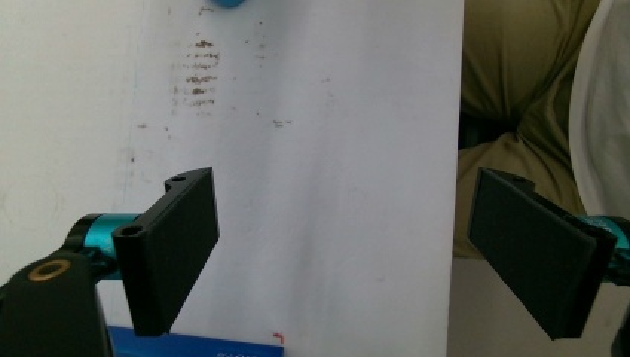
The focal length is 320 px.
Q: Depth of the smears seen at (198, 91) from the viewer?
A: 295 millimetres
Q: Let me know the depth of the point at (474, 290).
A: 849 millimetres
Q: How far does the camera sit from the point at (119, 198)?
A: 291 millimetres
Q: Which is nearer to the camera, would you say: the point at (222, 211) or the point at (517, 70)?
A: The point at (222, 211)
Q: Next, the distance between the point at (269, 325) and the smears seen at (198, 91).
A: 219 millimetres
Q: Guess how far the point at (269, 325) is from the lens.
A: 281 millimetres
